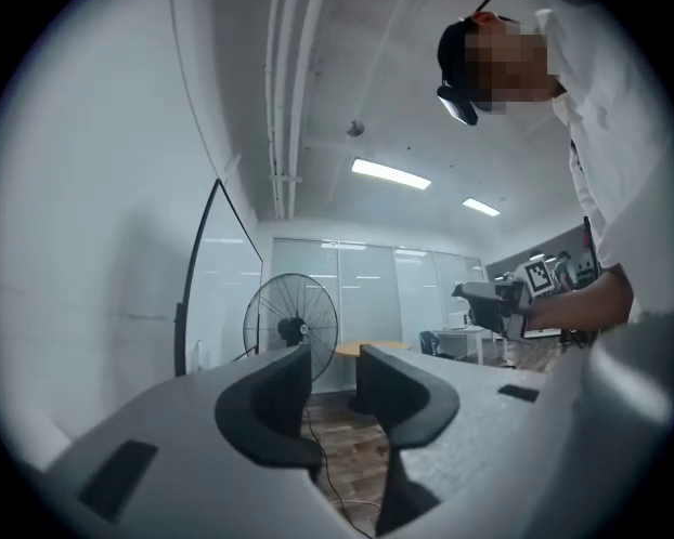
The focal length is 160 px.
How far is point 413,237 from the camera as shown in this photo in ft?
10.99

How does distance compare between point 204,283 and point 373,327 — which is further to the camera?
point 373,327

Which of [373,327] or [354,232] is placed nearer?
[373,327]

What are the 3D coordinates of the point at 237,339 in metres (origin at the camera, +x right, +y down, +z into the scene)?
(-0.674, 0.481, 0.960)

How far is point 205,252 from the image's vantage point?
0.59m

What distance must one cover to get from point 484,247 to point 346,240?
4.63m

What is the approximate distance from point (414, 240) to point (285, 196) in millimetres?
2727

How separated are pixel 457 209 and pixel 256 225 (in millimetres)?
4857

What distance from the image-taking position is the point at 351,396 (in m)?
1.94

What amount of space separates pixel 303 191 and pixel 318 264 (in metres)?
1.50

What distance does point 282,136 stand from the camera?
4.185 feet

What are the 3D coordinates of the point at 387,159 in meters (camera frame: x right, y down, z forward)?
(0.934, -2.021, 2.590)

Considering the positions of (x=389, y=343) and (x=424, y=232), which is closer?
(x=389, y=343)

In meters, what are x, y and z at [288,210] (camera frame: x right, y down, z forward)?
(-0.771, -0.949, 2.458)

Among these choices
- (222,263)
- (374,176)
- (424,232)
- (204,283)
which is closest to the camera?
(204,283)

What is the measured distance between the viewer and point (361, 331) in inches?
98.30

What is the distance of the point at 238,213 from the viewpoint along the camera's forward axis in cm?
164.5

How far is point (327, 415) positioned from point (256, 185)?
3.24m

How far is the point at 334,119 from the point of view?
72.72 inches

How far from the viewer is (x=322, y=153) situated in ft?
7.71

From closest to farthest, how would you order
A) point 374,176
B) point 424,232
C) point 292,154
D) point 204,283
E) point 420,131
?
1. point 204,283
2. point 292,154
3. point 420,131
4. point 374,176
5. point 424,232

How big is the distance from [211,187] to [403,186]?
335.7cm

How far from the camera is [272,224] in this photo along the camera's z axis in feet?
8.56
